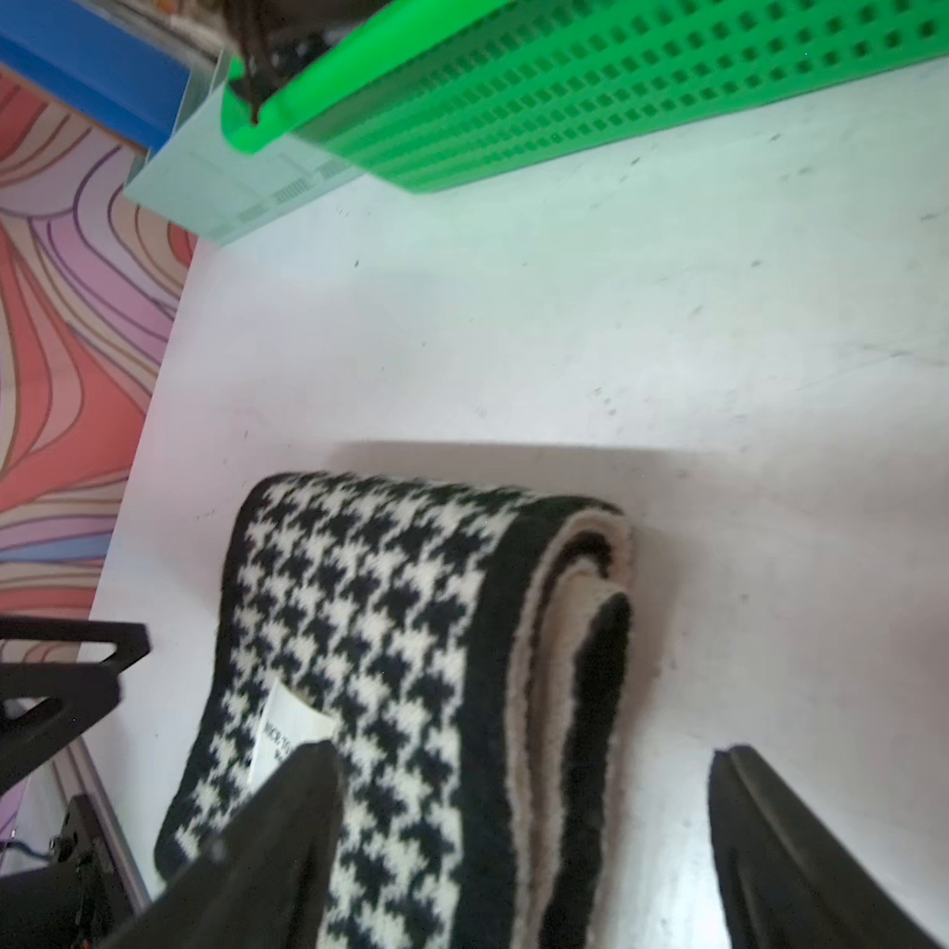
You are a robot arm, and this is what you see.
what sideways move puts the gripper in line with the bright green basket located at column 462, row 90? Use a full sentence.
The left/right displacement of the bright green basket located at column 462, row 90 relative to the tool tip is 2.9 centimetres to the left.

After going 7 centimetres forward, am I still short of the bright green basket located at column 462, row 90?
yes

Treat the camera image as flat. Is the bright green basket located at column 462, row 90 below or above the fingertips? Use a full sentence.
The bright green basket located at column 462, row 90 appears above the fingertips in the camera image.

